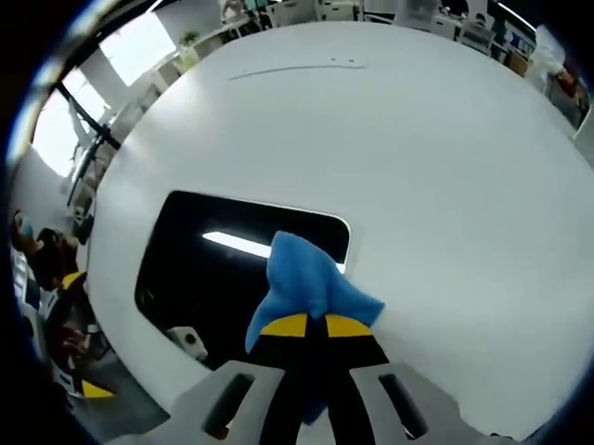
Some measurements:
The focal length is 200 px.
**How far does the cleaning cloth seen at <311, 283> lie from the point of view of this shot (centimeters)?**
Depth: 11.5 centimeters.

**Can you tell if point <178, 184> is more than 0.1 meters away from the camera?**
Yes.

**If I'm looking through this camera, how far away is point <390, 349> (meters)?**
Looks like 0.114 meters.

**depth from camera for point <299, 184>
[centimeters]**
About 17.7 centimeters.

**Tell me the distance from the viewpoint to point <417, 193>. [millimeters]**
152 millimeters.

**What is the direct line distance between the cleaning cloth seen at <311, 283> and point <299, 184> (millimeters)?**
The distance is about 96 millimeters.

